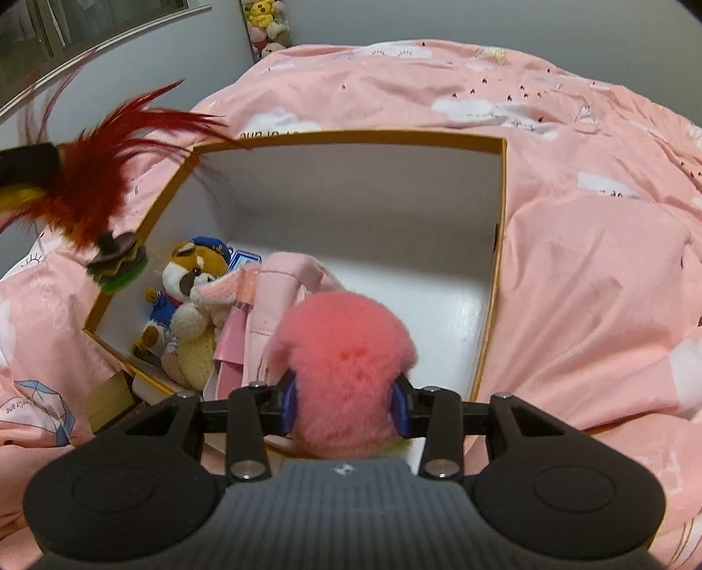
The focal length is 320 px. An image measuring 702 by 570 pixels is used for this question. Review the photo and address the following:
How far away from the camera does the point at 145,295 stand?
271 mm

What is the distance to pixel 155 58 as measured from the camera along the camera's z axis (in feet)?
3.714

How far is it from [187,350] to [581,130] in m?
0.725

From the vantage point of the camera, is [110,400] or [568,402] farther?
[110,400]

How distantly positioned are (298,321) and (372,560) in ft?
0.336

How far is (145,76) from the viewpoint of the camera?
112.9 cm

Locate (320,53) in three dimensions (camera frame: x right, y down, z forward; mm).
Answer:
(-99, -790, 918)

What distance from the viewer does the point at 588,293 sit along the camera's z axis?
0.187 m

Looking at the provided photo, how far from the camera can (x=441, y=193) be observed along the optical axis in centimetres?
25.0

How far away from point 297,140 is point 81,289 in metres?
0.257

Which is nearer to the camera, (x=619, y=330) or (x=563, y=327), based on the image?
(x=619, y=330)

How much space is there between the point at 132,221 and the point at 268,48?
1.994 meters

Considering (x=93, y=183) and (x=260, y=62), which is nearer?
(x=93, y=183)

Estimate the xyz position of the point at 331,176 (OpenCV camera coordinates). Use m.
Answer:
(-0.017, -0.096, 0.281)

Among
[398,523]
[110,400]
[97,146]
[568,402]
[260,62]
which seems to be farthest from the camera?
[260,62]

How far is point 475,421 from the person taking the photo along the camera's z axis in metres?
0.085

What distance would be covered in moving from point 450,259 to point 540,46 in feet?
6.266

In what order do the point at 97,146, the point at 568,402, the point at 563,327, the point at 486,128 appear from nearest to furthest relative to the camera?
the point at 97,146, the point at 568,402, the point at 563,327, the point at 486,128

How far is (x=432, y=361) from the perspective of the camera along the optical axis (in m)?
0.242

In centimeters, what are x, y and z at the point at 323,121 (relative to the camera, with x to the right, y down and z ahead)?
(-4.4, -26.8, 49.3)

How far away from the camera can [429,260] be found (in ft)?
0.942

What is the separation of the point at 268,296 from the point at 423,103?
0.467 metres

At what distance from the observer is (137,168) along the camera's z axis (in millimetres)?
505
